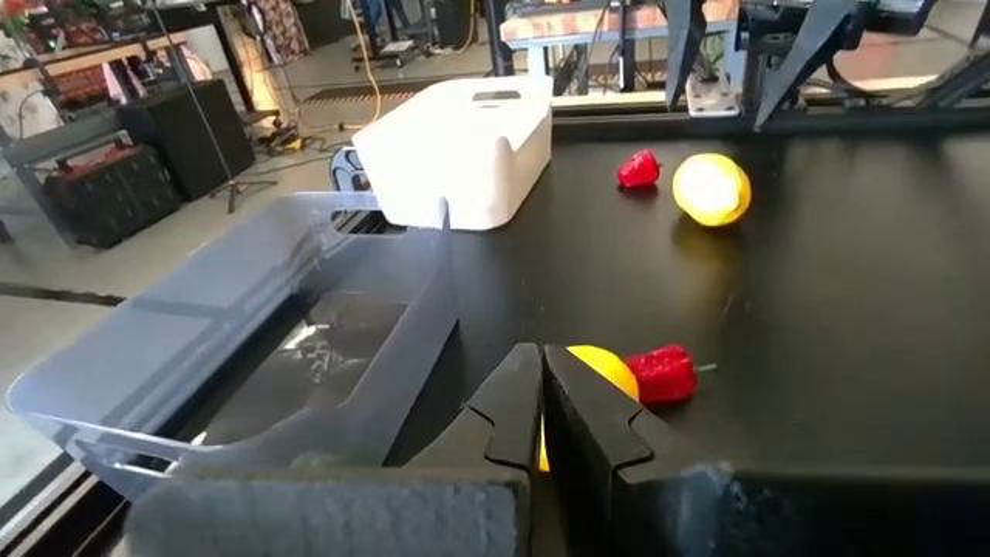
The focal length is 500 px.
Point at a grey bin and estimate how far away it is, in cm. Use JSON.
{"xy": [98, 396], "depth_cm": 23.6}
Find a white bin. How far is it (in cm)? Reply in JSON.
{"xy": [455, 147], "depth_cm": 38.8}
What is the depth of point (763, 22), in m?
0.476
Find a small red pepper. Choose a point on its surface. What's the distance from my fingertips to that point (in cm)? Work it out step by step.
Where the fingertips would meet: at (544, 370), depth ≈ 11.0 cm
Small red pepper: at (661, 369), depth ≈ 24.2 cm
Ahead = object depth - fingertip depth = 24.2 - 11.0 = 13.2 cm
Right of the fingertips ≈ 6.9 cm
Down from the fingertips ≈ 2.2 cm
Distance = √(ahead² + right² + down²) = √(13.2² + 6.9² + 2.2²) = 15.1 cm
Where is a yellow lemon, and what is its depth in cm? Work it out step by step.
Location: (713, 194)
Edges: (712, 153), (712, 225)
Size in pixels = 225 - 153 = 72 px
Real size ≈ 5.3 cm
Depth = focal length · real size / size in pixels = 500 · 5.3 / 72 = 36.8 cm
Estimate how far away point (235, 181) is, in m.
3.137
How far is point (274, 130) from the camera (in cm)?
366.5
